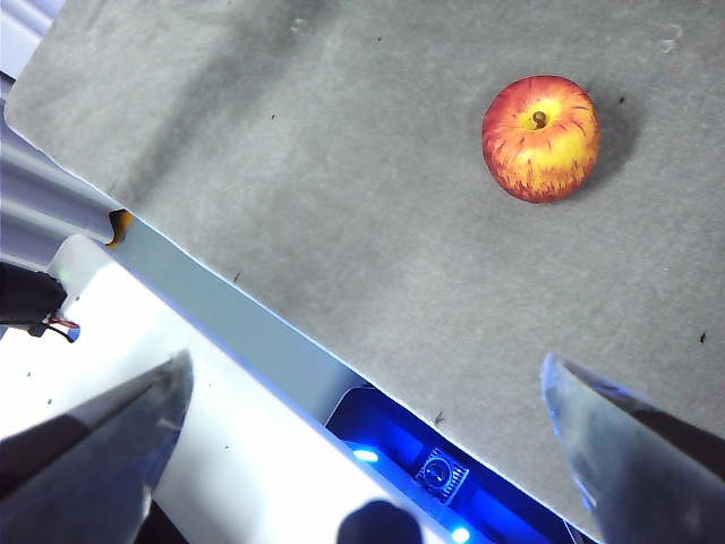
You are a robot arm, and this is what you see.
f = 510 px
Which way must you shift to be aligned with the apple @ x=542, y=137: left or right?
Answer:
right
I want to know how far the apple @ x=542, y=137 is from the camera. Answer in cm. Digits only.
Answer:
30
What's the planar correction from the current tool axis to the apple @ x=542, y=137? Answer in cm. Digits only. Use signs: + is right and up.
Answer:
(10, 4)
